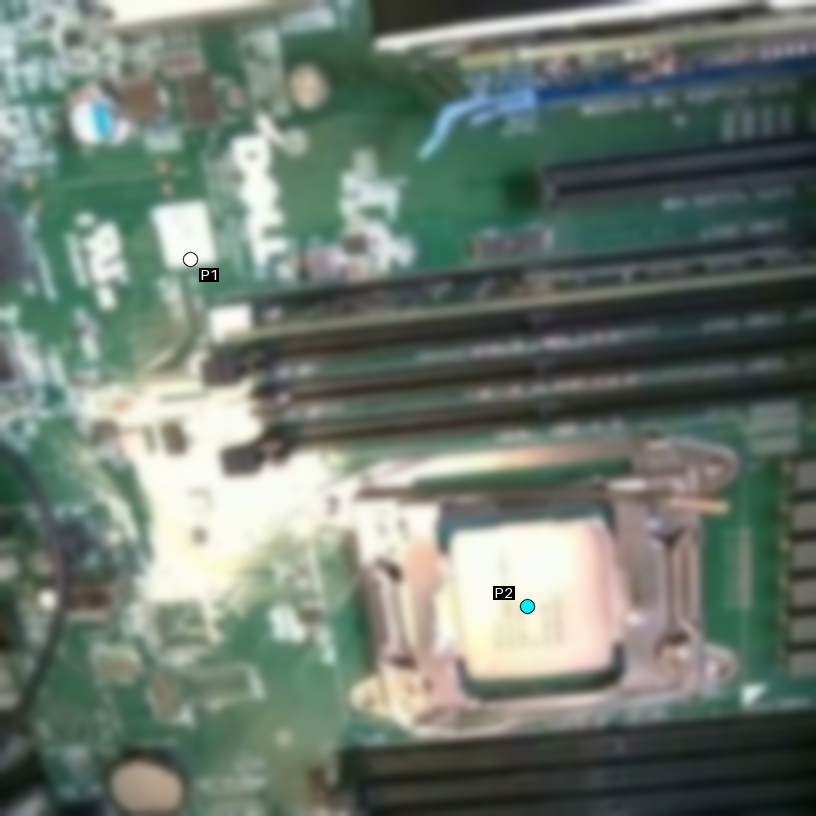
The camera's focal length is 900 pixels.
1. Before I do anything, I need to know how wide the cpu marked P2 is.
about 39 mm
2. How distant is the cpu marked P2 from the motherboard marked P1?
about 114 mm
